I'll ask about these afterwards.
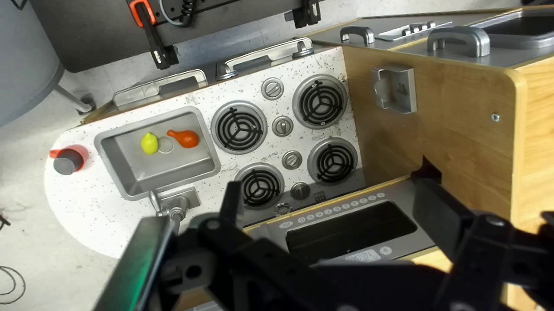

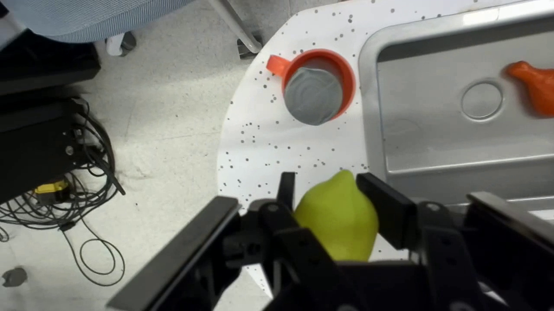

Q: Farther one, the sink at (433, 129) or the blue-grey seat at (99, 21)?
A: blue-grey seat
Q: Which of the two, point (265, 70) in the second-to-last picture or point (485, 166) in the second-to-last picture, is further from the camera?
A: point (265, 70) in the second-to-last picture
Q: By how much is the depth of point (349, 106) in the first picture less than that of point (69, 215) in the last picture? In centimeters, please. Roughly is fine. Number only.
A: 32
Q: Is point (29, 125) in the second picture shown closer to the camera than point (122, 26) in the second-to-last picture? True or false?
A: false
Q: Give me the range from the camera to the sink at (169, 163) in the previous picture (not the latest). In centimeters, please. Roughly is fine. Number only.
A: 82
